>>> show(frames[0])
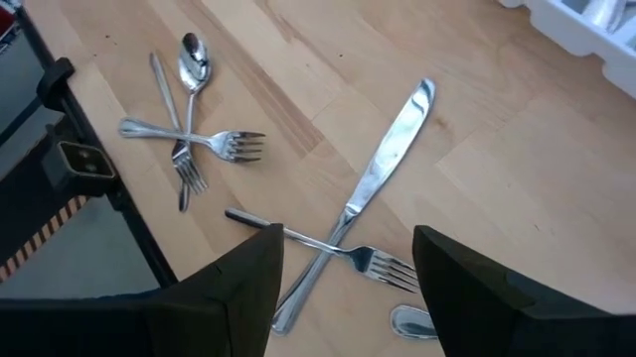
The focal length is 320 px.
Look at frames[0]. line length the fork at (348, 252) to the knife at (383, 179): 6 cm.
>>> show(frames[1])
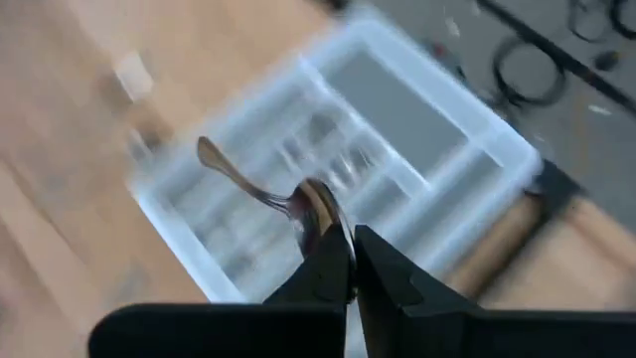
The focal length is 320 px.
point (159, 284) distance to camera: 39 cm.
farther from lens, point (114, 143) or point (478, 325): Point (114, 143).
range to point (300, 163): 42 cm.
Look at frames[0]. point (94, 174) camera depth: 30 cm.
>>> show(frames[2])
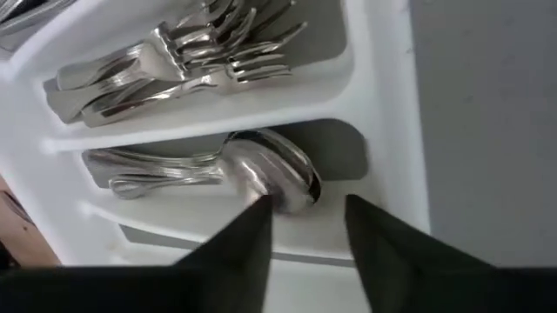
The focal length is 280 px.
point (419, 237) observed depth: 7 cm.
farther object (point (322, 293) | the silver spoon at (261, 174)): Point (322, 293).
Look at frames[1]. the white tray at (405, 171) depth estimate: 39 cm.
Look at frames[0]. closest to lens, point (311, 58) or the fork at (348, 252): The fork at (348, 252).
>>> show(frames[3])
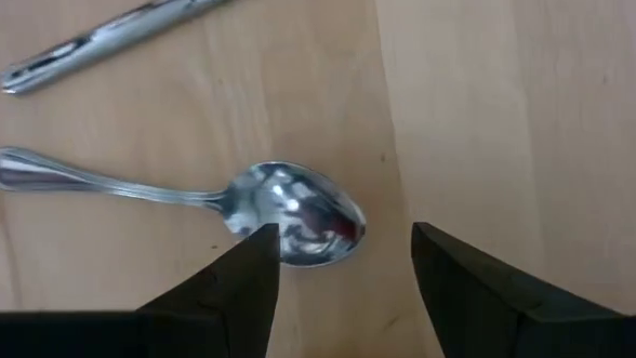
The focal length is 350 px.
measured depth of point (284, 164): 13 cm.
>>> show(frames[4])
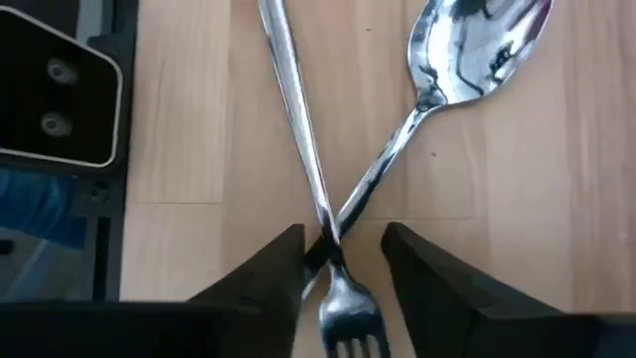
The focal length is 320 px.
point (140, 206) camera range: 12 cm.
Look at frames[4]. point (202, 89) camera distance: 13 cm.
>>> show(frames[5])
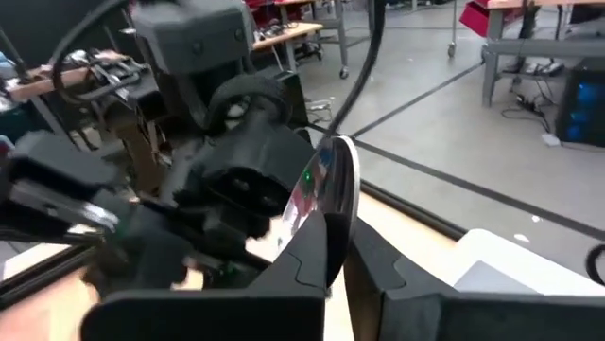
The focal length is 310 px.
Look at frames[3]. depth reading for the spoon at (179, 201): 15 cm.
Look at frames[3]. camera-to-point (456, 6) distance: 13 cm.
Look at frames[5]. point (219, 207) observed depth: 16 cm.
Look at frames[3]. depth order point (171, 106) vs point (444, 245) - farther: Point (171, 106).
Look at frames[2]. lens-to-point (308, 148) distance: 14 cm.
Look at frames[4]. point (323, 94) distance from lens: 12 cm.
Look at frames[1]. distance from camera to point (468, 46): 150 cm.
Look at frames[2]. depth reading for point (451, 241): 13 cm.
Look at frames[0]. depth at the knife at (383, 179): 25 cm.
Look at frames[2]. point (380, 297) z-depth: 7 cm.
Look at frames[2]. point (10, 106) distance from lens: 20 cm.
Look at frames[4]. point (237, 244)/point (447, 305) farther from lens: Point (237, 244).
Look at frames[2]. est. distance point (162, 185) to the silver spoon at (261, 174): 10 cm.
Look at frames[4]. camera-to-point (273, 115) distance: 12 cm.
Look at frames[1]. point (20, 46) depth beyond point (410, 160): 7 cm.
